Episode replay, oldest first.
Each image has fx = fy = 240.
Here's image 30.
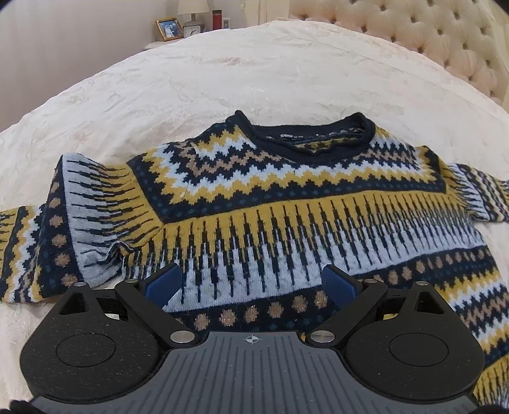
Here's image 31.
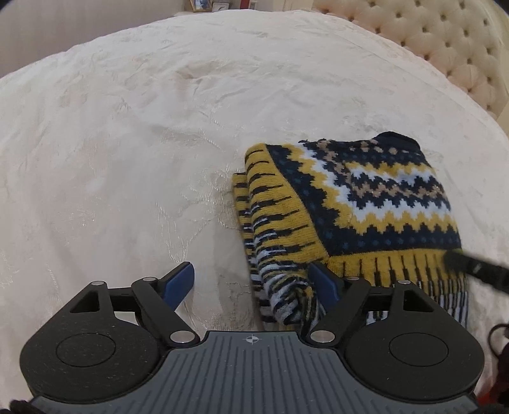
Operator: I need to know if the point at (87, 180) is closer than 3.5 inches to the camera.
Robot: no
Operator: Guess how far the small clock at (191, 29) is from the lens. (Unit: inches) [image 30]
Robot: The depth is 39.0 inches.
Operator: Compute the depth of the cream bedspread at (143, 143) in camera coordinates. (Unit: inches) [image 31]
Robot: About 8.4 inches from the camera.
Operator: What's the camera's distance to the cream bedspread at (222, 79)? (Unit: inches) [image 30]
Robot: Maybe 14.0 inches.
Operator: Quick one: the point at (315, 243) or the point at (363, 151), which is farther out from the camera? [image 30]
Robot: The point at (363, 151) is further.
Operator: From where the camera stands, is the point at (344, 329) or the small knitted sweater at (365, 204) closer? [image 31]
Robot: The point at (344, 329) is in front.
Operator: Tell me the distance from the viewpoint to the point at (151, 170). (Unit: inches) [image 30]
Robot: The point at (151, 170) sits about 8.9 inches away.
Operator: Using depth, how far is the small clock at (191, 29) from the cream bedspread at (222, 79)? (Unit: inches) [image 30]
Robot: roughly 41.3 inches
